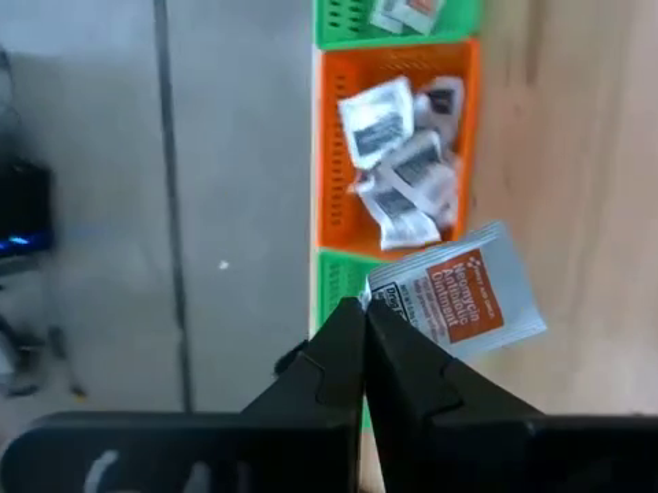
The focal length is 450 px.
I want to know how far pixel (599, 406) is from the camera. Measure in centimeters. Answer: about 31.8 cm
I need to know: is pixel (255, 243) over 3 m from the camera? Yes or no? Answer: no
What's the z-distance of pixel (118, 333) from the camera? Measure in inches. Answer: about 91.4 in
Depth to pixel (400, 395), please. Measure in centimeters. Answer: about 6.9 cm
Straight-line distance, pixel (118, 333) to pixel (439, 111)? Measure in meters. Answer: about 2.405 m
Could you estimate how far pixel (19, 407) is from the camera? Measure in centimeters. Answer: about 328.1 cm
